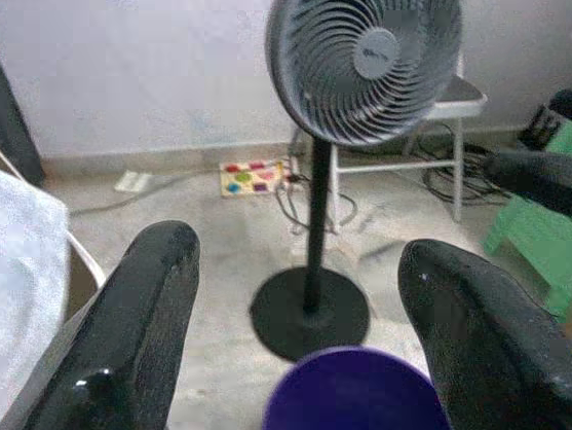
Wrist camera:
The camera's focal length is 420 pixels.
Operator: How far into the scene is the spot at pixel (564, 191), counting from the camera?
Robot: 197 mm
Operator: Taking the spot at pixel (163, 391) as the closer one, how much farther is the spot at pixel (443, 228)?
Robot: 1226 mm
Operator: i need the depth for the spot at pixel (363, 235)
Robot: 1253 mm
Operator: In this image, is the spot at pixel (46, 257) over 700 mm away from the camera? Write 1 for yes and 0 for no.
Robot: 0
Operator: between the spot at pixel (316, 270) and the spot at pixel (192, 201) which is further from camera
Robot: the spot at pixel (192, 201)
